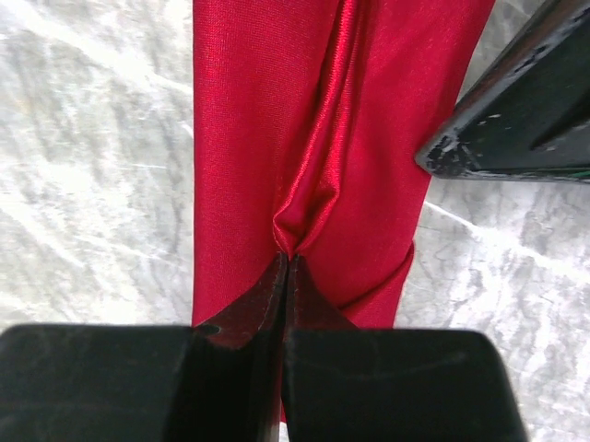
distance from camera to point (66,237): 16 cm
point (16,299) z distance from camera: 17 cm
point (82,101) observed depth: 13 cm
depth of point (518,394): 21 cm
